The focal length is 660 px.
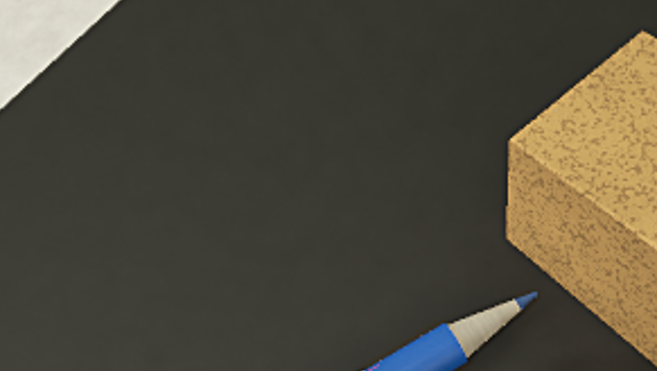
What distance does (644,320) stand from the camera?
19.6 cm

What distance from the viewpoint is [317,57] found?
12.69 inches

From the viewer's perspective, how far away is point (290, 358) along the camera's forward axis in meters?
0.24

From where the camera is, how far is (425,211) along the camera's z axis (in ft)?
0.86

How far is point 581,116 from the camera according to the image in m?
0.20

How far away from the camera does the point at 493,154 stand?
0.884 feet

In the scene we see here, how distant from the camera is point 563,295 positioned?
0.753 feet

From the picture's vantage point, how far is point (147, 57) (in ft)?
1.14
